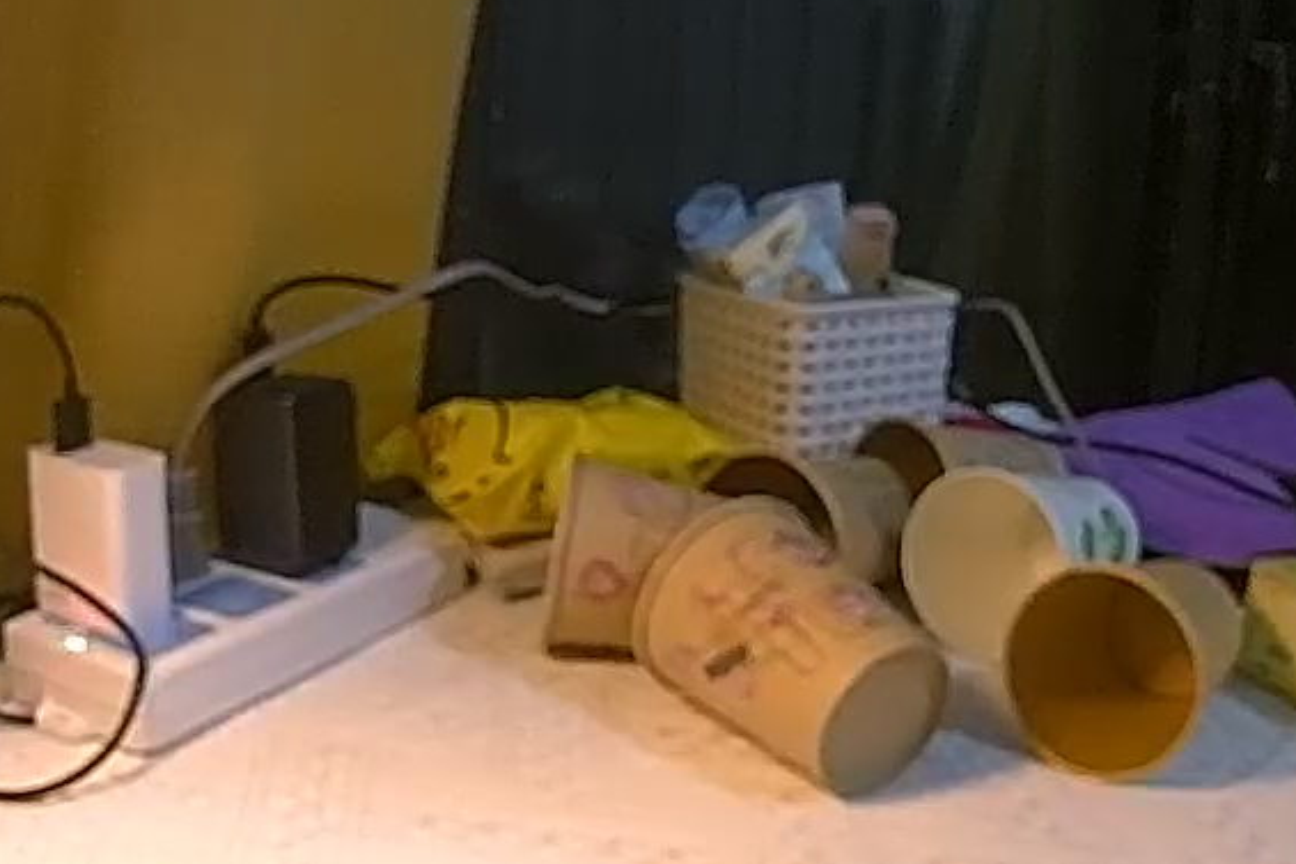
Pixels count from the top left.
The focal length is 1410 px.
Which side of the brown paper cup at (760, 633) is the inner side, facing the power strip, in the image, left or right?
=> left
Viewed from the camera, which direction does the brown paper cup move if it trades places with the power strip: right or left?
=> left
